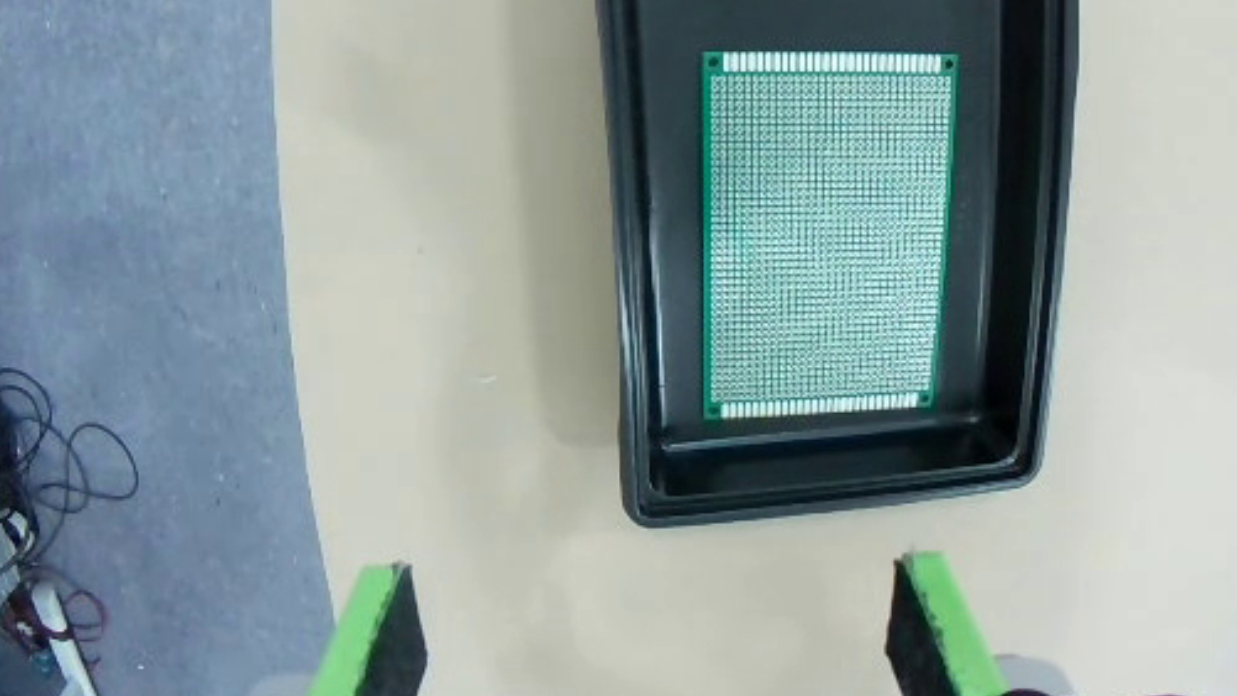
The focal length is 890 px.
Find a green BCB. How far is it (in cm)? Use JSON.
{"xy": [828, 233], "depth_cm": 27.4}
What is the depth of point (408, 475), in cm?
29.6
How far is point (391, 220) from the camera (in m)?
0.266
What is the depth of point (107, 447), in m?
1.241
